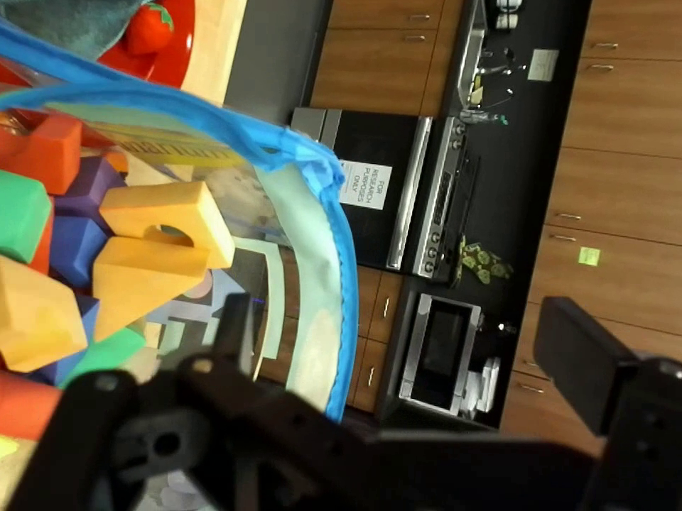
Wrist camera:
depth at the spot at (x=668, y=103) - 2.35 meters.
the spot at (x=479, y=126) depth estimate - 2.81 meters.
the spot at (x=565, y=135) depth from viewpoint - 2.50 meters.
the spot at (x=651, y=137) camera depth - 2.37 meters.
the spot at (x=157, y=184) vs the spot at (x=214, y=143) nearer camera - The spot at (x=214, y=143).
the spot at (x=431, y=320) z-depth - 2.72 meters.
